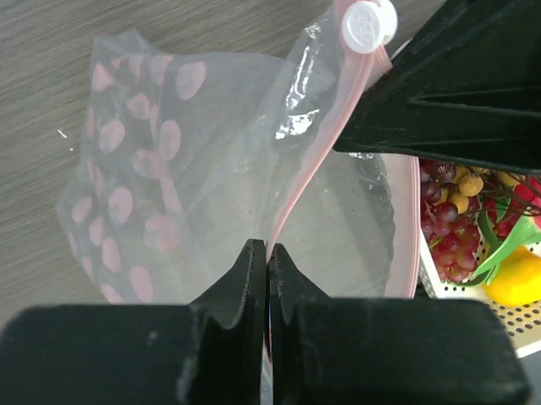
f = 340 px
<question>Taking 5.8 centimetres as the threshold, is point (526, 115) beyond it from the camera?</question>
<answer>Yes</answer>
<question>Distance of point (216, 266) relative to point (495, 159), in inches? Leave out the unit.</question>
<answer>12.2</answer>
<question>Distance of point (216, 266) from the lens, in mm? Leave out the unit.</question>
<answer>381</answer>
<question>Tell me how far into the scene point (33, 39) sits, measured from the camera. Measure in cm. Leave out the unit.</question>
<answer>33.5</answer>
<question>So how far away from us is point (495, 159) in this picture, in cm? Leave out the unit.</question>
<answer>11.9</answer>
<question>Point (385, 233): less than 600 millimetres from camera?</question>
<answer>Yes</answer>
